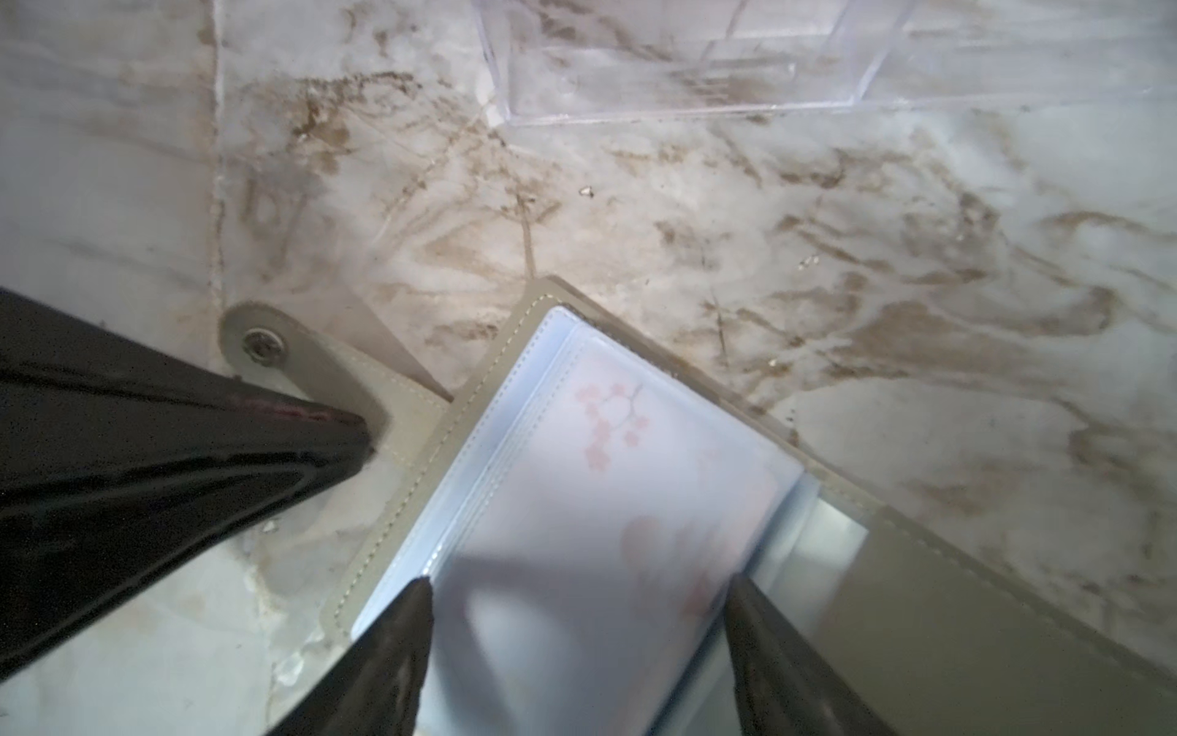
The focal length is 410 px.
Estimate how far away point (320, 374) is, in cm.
12.0
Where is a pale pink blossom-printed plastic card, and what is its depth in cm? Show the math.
Position in the image: (607, 499)
Edges: (439, 485), (699, 644)
Apparent size = √((699 − 439)² + (644 − 485)²) = 305 px
Real size ≈ 7.1 cm
Depth = focal length × real size / apparent size = 410 × 7.1 / 305 = 9.5 cm
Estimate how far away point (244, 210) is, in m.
0.13
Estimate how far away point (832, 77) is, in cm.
11.8
